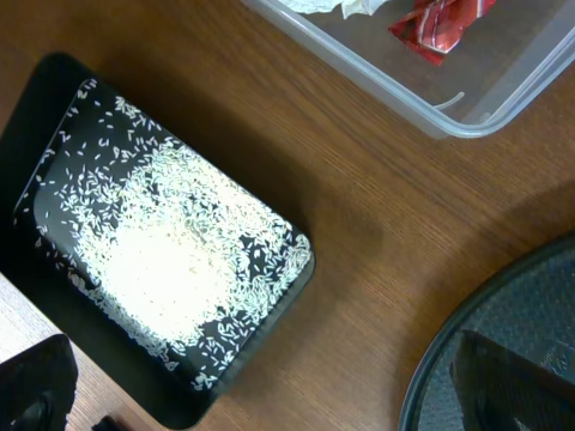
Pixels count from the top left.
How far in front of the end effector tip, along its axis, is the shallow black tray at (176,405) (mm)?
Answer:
approx. 142 millimetres
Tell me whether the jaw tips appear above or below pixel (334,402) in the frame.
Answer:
above
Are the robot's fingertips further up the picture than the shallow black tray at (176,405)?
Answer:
yes
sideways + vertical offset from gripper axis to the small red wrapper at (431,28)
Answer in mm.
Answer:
101 millimetres right, 72 millimetres up
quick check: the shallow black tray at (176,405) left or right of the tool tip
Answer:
left
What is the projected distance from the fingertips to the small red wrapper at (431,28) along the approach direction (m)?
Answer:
approx. 0.194 metres
